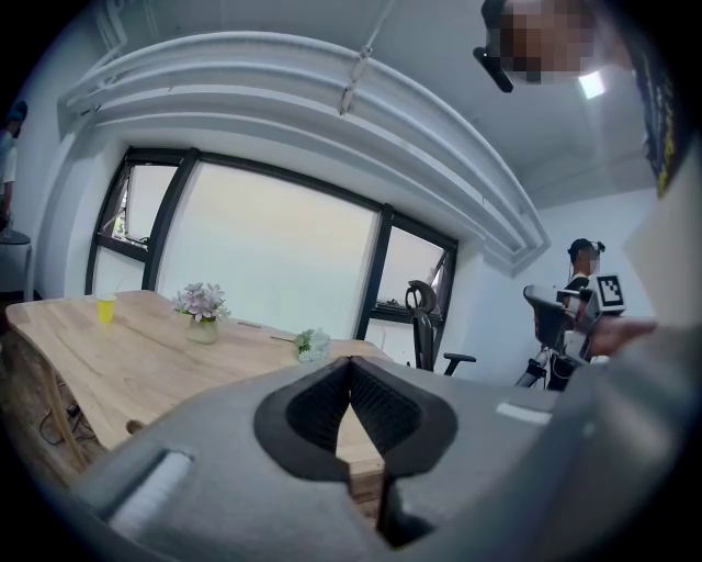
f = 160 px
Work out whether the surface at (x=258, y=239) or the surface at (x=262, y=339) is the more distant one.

The surface at (x=258, y=239)

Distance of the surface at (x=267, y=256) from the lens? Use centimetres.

109.7 cm

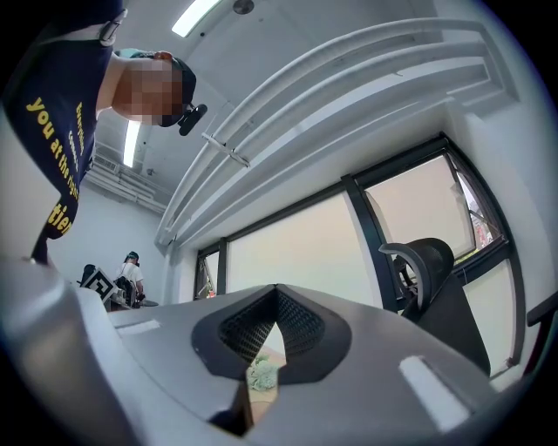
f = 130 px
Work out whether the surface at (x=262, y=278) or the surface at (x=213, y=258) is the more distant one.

The surface at (x=213, y=258)

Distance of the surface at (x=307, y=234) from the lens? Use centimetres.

108.0 cm

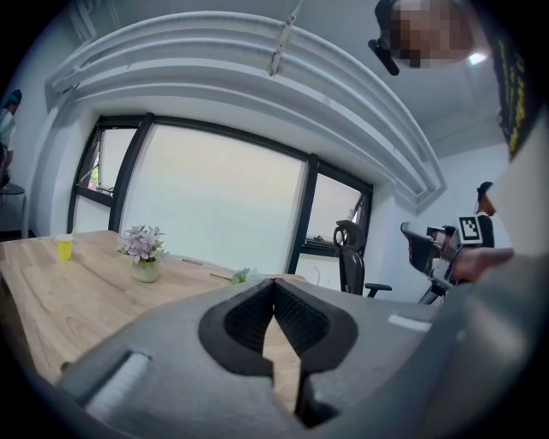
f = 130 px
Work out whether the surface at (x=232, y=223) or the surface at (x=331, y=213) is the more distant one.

The surface at (x=331, y=213)

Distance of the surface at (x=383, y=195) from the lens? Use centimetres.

125.4 cm

